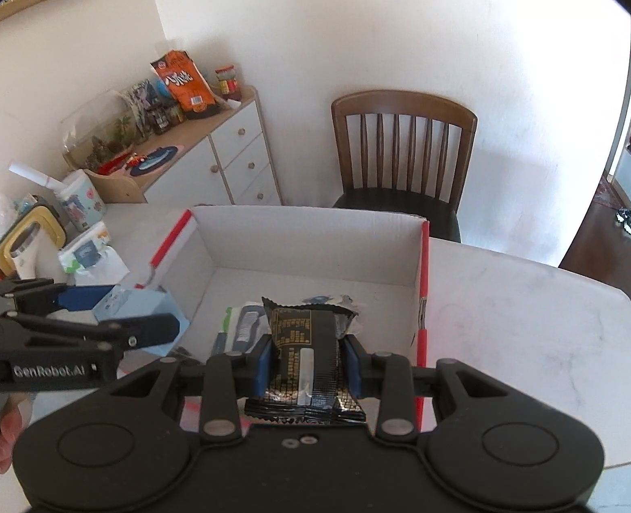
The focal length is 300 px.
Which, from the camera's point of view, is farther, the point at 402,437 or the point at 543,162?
the point at 543,162

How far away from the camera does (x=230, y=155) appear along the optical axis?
2.926 feet

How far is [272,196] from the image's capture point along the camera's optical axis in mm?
1213

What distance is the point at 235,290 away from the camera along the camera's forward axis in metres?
0.388

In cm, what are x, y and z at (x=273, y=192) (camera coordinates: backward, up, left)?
(-121.6, 26.5, 17.0)

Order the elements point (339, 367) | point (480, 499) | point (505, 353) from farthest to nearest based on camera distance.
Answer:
point (505, 353)
point (339, 367)
point (480, 499)

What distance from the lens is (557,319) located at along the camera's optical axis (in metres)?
0.290

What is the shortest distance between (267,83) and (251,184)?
0.374m

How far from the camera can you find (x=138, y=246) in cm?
48.7

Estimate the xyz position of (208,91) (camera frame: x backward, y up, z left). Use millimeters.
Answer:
(-786, 511, 322)

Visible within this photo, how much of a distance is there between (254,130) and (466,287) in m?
0.908

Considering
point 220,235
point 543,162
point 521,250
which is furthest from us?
point 521,250

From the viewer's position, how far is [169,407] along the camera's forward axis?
0.064 metres

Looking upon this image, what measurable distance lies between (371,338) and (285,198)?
3.482ft

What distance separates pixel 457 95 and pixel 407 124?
7.72 inches

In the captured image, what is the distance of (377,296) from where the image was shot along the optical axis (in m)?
0.353

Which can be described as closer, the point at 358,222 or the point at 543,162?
the point at 358,222

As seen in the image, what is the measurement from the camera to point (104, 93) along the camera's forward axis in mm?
636

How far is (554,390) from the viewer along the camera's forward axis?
0.765ft

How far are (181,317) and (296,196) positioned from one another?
1.128 metres

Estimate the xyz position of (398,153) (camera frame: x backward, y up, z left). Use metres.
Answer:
(-0.951, 0.349, -0.278)

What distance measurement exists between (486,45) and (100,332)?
3.283 feet
